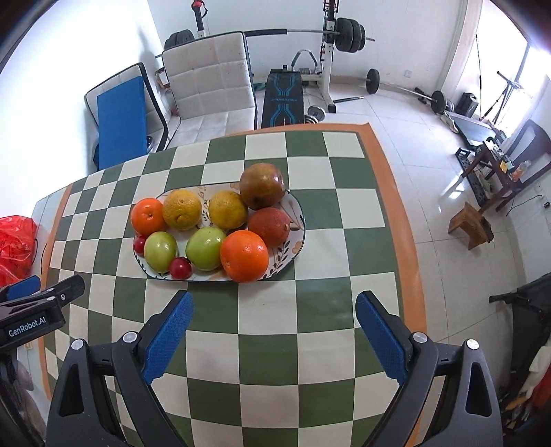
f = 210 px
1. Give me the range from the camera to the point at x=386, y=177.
0.353 metres.
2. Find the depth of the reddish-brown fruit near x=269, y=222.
0.266 metres.
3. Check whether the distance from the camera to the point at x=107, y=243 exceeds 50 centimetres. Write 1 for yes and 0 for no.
0
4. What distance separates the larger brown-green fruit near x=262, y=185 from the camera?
0.269 metres.
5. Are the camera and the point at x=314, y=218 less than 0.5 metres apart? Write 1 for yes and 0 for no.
1
